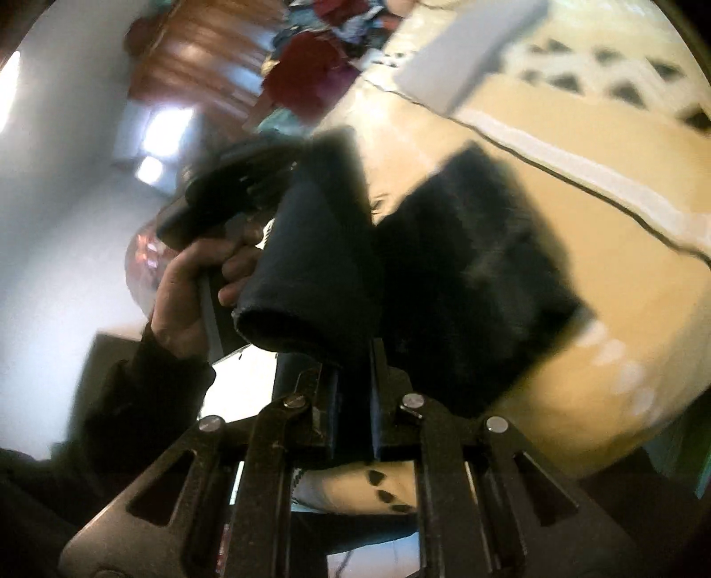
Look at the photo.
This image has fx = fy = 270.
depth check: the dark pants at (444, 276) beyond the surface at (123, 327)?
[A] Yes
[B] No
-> B
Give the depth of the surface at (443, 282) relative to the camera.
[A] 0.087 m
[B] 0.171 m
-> B
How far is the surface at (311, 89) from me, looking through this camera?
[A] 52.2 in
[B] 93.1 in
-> A
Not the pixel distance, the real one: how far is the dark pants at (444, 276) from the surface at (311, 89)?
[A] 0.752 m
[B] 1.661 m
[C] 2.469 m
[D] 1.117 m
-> B
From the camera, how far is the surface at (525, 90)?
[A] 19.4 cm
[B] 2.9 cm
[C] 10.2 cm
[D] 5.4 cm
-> A
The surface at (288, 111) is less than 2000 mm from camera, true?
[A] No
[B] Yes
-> B
